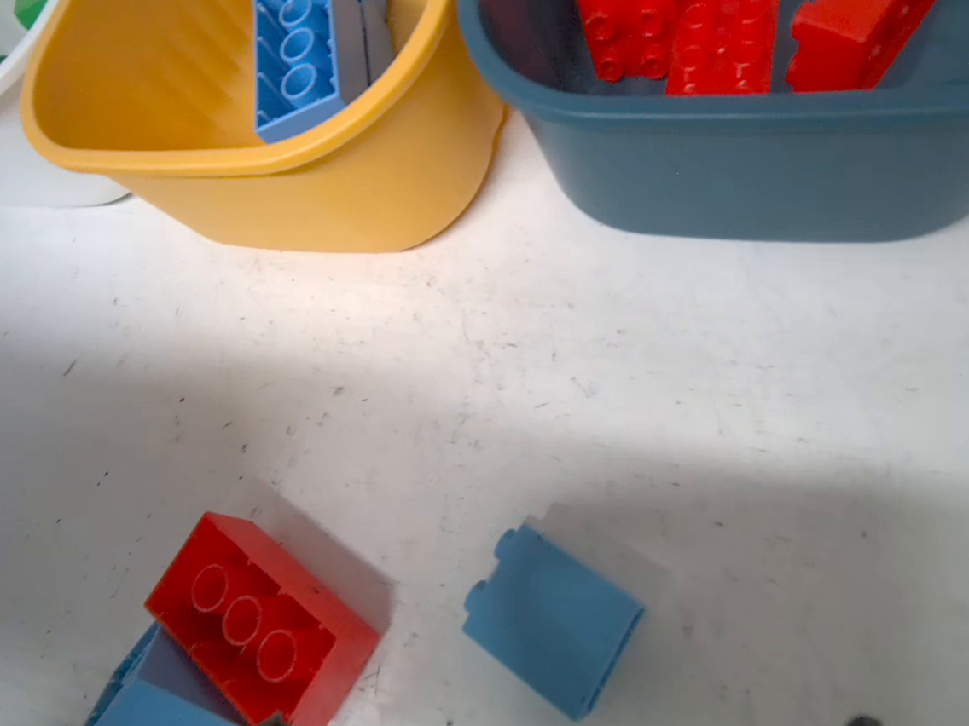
> Switching this landscape shot to portrait by rotating it 90 degrees to the right, is the blue brick near (550, 617) above or below the long blue lego near (306, 7)?
Below
> If tape were laid horizontally from the left edge of the picture, which would it reach using less tape, the blue brick near (550, 617) or the long blue lego near (306, 7)?
The long blue lego
